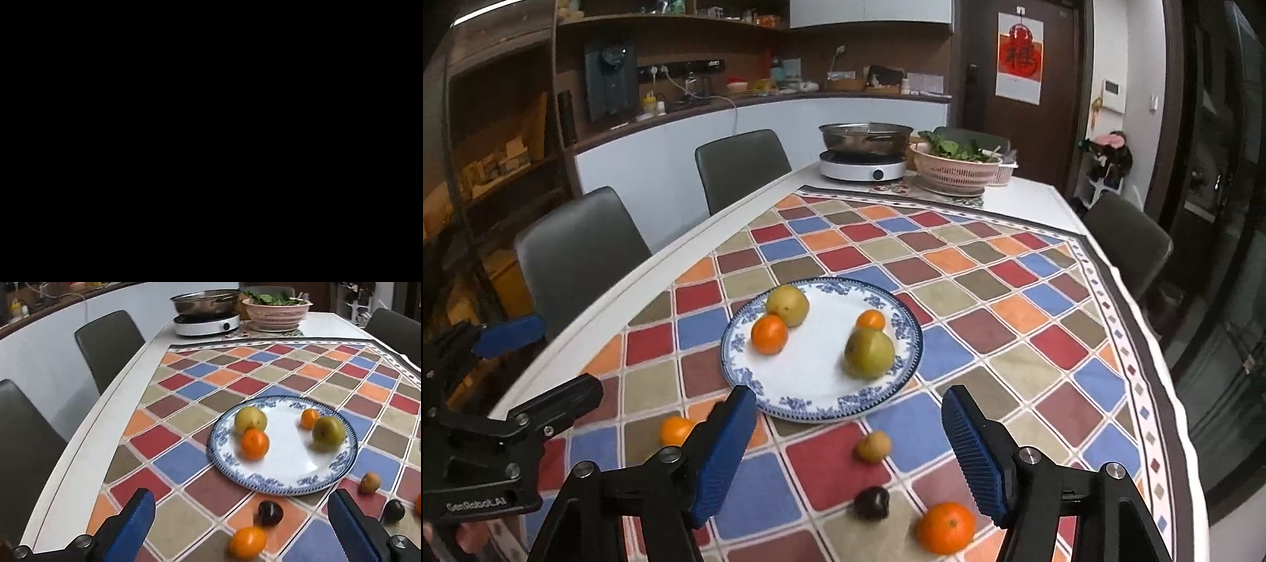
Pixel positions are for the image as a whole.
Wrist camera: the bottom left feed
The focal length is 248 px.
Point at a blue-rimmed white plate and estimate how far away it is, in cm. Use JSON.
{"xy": [341, 469], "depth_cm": 29.8}
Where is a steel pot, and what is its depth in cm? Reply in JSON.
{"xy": [205, 312], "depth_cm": 77.7}
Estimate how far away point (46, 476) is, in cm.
57.5
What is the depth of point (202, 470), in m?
0.328
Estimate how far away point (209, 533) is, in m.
0.251
